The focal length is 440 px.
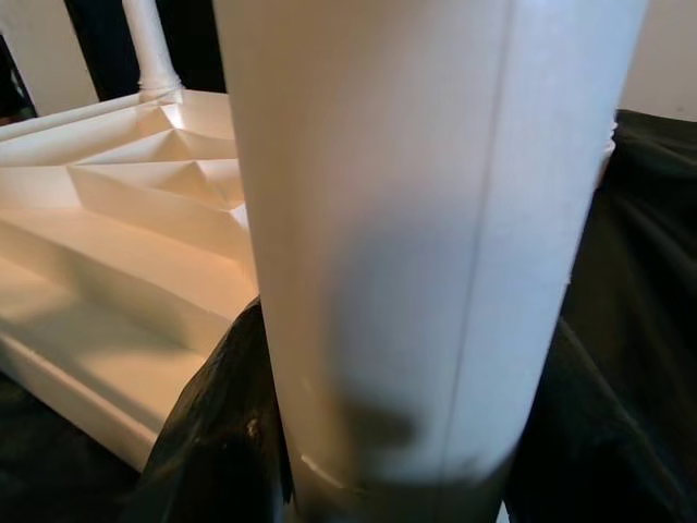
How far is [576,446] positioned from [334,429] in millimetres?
31

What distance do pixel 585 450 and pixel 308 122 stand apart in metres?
0.053

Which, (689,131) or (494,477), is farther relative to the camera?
(689,131)

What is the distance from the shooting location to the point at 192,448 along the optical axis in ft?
0.184

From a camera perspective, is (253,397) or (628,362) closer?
(253,397)

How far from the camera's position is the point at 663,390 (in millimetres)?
176

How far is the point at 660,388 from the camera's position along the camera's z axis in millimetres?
177

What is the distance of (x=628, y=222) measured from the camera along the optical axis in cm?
28.5

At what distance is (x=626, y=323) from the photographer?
20.6 cm

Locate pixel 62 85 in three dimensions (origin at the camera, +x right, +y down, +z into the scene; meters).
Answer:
(-0.527, -0.318, 0.814)

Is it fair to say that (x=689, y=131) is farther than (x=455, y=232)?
Yes

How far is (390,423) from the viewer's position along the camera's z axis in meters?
0.055

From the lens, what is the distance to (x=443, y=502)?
0.061 metres

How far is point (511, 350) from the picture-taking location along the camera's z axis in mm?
53

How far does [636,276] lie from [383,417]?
0.774 feet

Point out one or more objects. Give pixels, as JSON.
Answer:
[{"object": "leg", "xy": [403, 219]}]

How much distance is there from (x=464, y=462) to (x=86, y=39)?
0.979 meters

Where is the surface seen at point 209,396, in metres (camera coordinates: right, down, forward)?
(-0.019, 0.019, 0.061)
